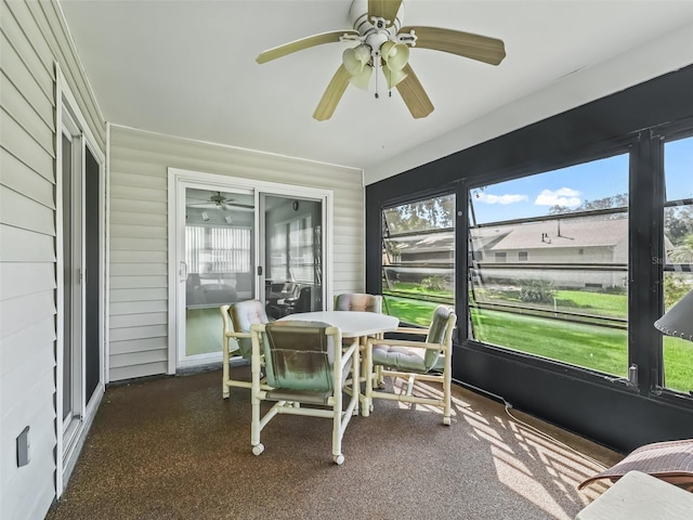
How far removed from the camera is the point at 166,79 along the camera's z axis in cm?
248

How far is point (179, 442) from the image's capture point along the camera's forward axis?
2246 mm

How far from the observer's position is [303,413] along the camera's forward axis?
2184 millimetres

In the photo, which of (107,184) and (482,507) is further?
(107,184)

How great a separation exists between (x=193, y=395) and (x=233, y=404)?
0.48 m

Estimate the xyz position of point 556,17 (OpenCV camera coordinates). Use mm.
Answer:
(1219, -1408, 1836)

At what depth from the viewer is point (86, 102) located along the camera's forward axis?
2.45 m

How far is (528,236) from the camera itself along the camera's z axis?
282 centimetres

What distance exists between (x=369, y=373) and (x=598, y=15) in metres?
2.82

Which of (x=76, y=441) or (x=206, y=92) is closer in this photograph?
(x=76, y=441)

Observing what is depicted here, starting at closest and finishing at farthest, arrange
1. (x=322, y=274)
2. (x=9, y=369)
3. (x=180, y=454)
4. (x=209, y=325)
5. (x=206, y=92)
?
(x=9, y=369)
(x=180, y=454)
(x=206, y=92)
(x=209, y=325)
(x=322, y=274)

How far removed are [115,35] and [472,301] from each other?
3.59 m

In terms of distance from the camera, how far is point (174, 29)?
196cm

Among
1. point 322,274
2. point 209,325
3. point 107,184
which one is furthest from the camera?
point 322,274

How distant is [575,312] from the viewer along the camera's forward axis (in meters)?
2.50

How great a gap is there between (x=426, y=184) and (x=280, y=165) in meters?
1.91

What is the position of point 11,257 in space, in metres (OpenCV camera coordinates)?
(-1.31, -0.01, 1.23)

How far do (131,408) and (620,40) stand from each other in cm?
459

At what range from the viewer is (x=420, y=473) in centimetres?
192

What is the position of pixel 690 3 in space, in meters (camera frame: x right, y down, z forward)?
(1.89, -1.41, 1.73)

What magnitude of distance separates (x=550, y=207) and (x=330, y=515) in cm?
272

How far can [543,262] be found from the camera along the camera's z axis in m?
2.71
